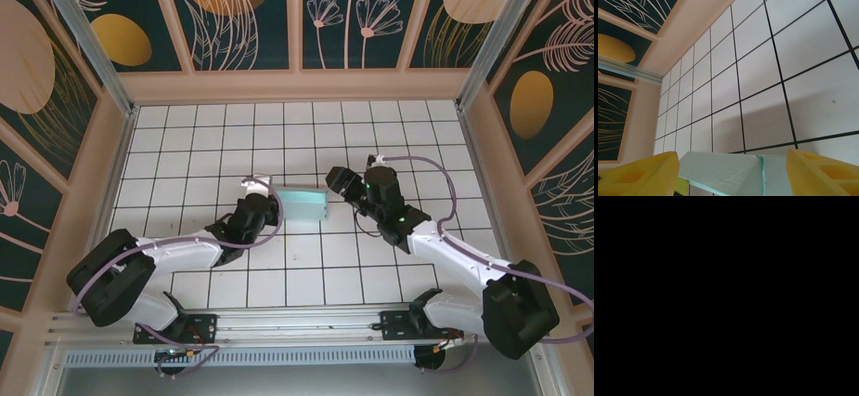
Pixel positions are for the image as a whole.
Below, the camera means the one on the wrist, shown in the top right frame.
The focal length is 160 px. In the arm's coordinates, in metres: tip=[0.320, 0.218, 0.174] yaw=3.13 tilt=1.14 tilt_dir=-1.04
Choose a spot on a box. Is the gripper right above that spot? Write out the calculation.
Box: pixel (720, 173)
Spot straight below the gripper: (834, 164)
Gap right in the picture: about -0.060 m
Gap up in the picture: about -0.008 m
Picture right, in the arm's axes = (cos(yaw), sin(yaw)) = (cos(3.13), sin(3.13)) = (-1.000, 0.012)
Picture up, in the arm's axes = (-sin(yaw), cos(yaw)) = (-0.012, -1.000)
Move = gap right * picture right + gap up * picture up = -0.060 * (-1.000, 0.012) + (-0.008) * (-0.012, -1.000) = (0.060, 0.007) m
Goal = tip + move = (0.320, 0.218) + (0.060, 0.007) = (0.380, 0.225) m
Length of the move = sqrt(0.060^2 + 0.007^2) = 0.060 m
Lined up (within 0.02 m)? 0.060 >= 0.02, so no
